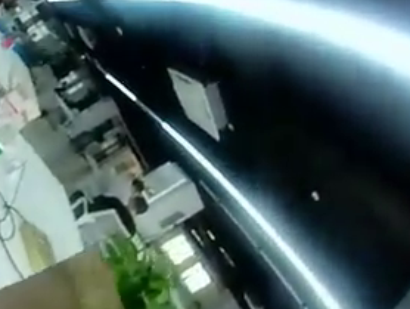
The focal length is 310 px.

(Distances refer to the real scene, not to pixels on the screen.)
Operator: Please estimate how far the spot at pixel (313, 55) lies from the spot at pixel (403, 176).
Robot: Approx. 119 cm
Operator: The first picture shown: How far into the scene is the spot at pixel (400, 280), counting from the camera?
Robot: Approx. 253 cm
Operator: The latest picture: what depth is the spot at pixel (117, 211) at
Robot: Approx. 292 cm
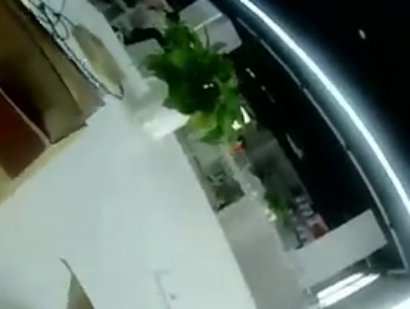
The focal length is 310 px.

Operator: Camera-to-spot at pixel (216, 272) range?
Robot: Approx. 74 cm
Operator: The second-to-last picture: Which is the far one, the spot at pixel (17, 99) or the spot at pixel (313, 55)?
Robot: The spot at pixel (313, 55)
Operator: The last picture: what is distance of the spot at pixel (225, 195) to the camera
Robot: Approx. 392 cm
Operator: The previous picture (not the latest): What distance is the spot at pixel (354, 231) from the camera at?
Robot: Approx. 299 cm
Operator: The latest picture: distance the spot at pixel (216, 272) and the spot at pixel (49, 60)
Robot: Approx. 72 cm
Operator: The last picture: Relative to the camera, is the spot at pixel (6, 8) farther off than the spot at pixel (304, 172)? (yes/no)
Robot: No
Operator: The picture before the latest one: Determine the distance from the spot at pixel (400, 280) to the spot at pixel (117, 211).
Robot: Approx. 296 cm
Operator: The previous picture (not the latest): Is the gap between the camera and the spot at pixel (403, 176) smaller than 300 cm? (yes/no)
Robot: Yes
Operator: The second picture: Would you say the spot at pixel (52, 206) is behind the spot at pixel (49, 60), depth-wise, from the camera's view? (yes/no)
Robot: Yes
